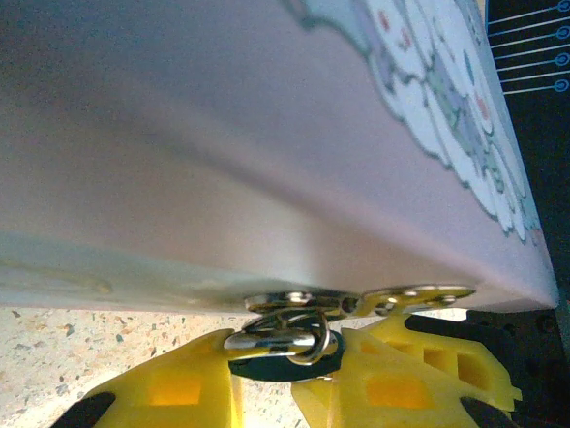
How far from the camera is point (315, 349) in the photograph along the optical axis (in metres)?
0.076

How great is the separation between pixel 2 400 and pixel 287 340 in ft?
0.275

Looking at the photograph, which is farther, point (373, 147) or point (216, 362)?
point (216, 362)

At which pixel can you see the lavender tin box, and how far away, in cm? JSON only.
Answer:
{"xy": [212, 147], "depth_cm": 3.3}

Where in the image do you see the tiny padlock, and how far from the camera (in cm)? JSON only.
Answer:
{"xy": [279, 366], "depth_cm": 8.1}

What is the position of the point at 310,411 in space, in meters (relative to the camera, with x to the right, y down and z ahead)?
(0.008, 0.063, 0.119)

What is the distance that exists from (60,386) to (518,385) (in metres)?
0.142

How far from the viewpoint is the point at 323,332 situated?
78mm

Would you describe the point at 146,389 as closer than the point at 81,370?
Yes

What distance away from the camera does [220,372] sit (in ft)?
0.230

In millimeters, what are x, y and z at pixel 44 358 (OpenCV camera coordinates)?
(-69, 42, 106)

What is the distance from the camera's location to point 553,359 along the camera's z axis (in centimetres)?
12.7

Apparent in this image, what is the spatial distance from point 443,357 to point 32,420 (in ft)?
0.413

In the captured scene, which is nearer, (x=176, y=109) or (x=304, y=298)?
(x=176, y=109)

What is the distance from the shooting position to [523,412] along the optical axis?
0.118 m

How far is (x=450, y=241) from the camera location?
62 millimetres

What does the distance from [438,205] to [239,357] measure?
4.7cm

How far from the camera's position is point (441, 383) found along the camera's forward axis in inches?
2.60

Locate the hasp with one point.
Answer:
(358, 300)

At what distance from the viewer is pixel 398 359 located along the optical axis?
0.075 m
